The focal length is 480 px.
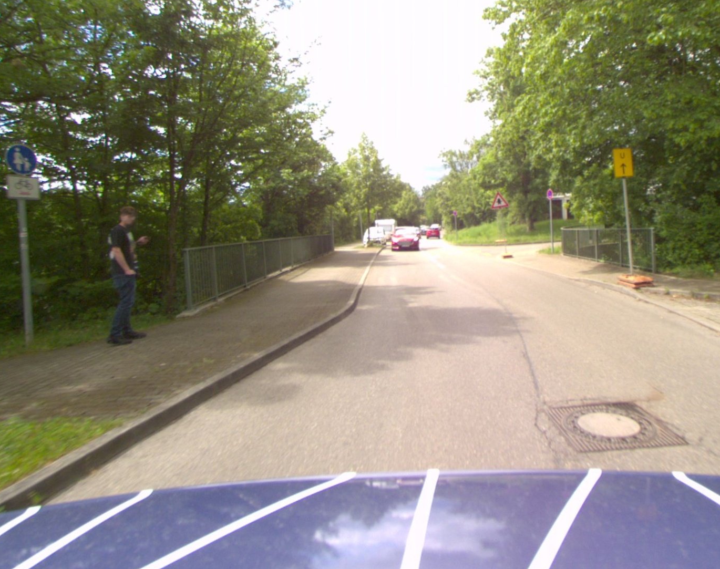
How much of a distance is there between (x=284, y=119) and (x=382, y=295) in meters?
4.79

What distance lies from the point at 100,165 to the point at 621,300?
1049cm

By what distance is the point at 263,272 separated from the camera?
45.9ft

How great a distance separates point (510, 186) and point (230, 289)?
30771 millimetres

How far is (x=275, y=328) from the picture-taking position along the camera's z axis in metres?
8.00

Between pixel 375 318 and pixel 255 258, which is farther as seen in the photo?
pixel 255 258

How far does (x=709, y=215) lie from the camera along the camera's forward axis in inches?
399

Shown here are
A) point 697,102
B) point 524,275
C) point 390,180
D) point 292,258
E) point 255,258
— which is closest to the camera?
point 697,102

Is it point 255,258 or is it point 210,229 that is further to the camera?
point 210,229

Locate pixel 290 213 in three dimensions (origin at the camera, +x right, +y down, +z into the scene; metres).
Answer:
(-3.25, -3.61, 24.31)

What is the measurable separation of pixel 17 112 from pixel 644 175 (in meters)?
14.0

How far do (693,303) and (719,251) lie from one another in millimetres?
2804

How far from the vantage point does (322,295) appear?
11812 mm

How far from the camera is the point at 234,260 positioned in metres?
11.6

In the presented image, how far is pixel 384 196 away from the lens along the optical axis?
35.3 metres

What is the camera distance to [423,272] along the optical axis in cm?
1710

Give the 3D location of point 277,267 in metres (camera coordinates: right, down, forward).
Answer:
(-2.44, -0.60, 15.69)

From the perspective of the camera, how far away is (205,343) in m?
7.33

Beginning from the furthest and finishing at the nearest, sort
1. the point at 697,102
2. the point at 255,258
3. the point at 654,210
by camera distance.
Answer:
the point at 255,258, the point at 654,210, the point at 697,102

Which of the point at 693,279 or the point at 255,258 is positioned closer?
the point at 693,279

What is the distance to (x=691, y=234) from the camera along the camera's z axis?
9.95m

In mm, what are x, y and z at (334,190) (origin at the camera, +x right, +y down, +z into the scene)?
(-1072, -4586, 23234)

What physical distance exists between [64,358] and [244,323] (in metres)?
2.45
